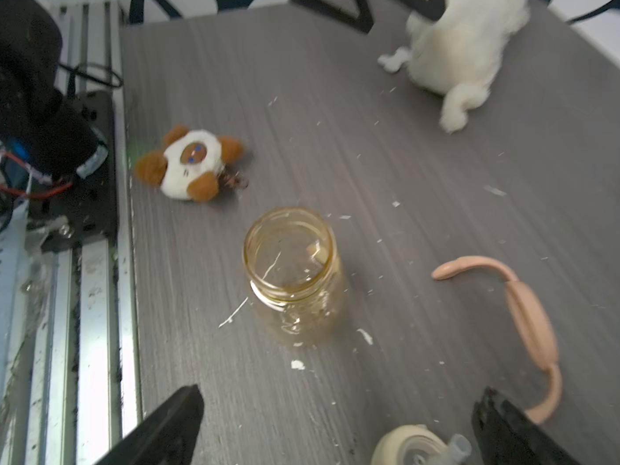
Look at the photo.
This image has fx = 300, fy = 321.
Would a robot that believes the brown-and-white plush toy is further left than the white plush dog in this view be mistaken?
no

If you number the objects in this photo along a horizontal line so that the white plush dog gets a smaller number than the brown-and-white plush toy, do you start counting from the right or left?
right

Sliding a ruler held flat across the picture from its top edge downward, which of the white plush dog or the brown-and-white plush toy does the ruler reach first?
the white plush dog

